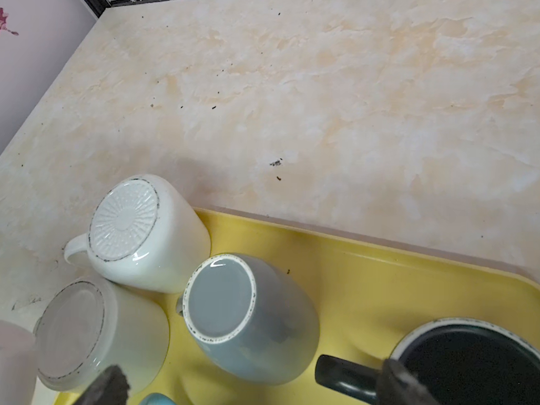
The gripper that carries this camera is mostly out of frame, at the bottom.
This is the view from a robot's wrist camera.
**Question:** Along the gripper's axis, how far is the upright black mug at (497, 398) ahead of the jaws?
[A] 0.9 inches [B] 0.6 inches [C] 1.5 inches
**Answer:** C

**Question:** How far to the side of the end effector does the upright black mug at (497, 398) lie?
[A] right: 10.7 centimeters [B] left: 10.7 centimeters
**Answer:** A

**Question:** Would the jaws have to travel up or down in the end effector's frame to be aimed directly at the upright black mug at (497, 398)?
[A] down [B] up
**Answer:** A

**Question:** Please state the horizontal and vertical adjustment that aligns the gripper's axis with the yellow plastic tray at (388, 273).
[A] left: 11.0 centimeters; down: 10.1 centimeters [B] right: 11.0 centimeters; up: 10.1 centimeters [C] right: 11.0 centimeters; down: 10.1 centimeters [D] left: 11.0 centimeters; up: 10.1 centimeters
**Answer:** C

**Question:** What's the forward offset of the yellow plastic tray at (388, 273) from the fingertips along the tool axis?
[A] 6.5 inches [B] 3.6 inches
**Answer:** A

